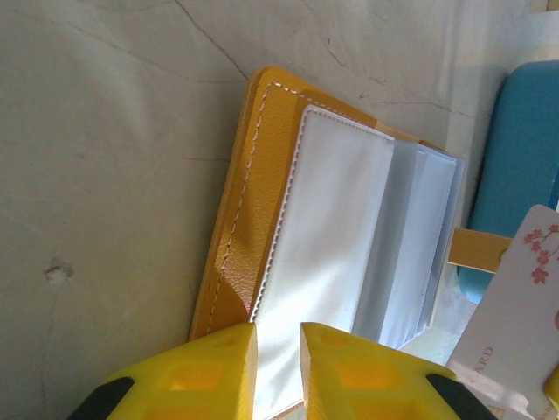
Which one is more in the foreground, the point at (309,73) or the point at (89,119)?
The point at (89,119).

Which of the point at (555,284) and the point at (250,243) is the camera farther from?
The point at (555,284).

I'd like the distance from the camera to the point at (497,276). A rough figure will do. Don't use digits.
Five inches.

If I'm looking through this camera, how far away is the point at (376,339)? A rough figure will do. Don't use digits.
Five inches.

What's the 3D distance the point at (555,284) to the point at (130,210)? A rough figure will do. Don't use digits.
Five inches.

